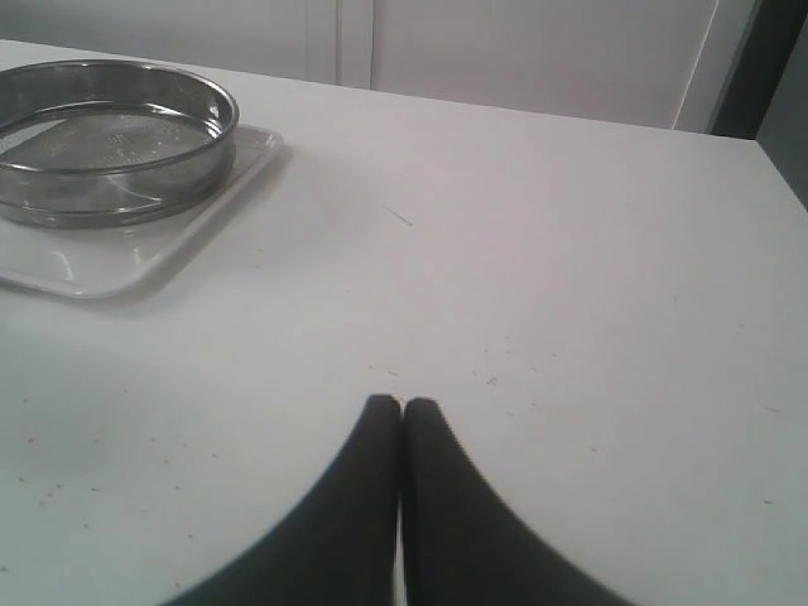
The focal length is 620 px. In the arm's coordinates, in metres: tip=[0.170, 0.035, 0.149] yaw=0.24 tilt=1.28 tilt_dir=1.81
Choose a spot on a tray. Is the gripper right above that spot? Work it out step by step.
Tray: pixel (101, 269)
Going straight down, the gripper lands: below the picture
Gap right in the picture ≈ -0.189 m
Gap up in the picture ≈ 0.251 m
Picture right, in the arm's axes = (cos(yaw), sin(yaw)) = (cos(0.24), sin(0.24)) = (0.971, 0.238)
Picture up, in the arm's axes = (-sin(yaw), cos(yaw)) = (-0.238, 0.971)
Move = gap right × picture right + gap up × picture up = -0.189 × (0.971, 0.238) + 0.251 × (-0.238, 0.971) = (-0.243, 0.199) m
Target = tip + move = (0.170, 0.035) + (-0.243, 0.199) = (-0.073, 0.234) m
Length of the move = √((-0.243)² + 0.199²) = 0.314 m
Lined up (within 0.02 m)? 0.314 ≥ 0.02, so no
